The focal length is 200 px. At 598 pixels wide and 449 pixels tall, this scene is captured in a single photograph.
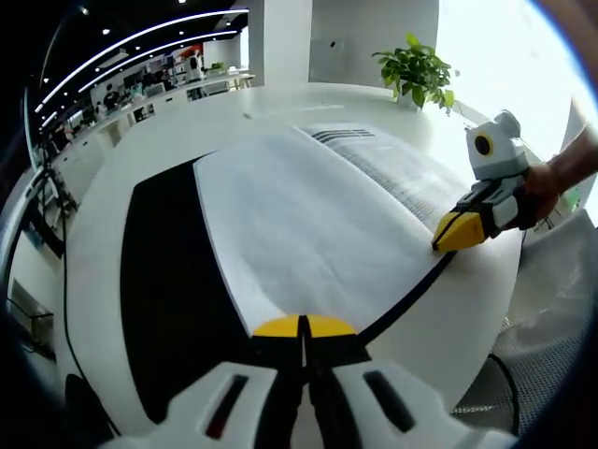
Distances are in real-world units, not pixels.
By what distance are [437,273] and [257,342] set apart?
0.517ft

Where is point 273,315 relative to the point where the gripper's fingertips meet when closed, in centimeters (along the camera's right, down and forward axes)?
(-2.3, 0.2, 0.5)

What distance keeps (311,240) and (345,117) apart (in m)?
0.394

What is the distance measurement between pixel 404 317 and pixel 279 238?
11.9 centimetres

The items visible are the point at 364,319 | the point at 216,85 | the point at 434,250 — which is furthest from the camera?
the point at 216,85

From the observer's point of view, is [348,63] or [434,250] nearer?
[434,250]

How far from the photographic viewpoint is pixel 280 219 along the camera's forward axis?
0.180 metres

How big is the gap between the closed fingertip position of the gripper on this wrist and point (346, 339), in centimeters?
4.4

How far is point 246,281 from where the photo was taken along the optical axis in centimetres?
13.9

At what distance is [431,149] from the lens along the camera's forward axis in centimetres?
34.1

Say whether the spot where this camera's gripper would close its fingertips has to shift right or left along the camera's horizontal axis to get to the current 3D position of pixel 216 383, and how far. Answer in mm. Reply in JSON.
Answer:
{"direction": "left", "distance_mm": 32}

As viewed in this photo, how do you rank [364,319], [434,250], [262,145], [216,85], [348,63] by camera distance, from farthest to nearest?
[216,85], [348,63], [262,145], [434,250], [364,319]

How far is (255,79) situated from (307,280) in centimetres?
311.4

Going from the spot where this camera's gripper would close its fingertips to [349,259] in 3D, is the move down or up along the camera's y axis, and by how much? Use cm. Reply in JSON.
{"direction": "up", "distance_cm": 3.1}

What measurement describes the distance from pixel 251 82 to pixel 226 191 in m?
3.114

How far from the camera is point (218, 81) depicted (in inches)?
66.53

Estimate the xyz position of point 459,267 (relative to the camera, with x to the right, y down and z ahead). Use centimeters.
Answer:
(15.6, 4.3, 14.6)

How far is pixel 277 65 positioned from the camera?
6.709 ft

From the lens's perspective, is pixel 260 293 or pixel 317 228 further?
pixel 317 228

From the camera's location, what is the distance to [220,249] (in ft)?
0.517

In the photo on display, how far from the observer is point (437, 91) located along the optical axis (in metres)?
0.553

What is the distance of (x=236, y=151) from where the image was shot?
0.908 feet

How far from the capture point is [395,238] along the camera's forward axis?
0.163 m

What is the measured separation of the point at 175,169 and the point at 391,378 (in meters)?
0.337

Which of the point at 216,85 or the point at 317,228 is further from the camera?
the point at 216,85

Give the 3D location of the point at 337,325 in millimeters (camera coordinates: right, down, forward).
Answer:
(18, 52, 91)

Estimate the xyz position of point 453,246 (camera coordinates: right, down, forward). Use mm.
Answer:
(129, 19, 131)
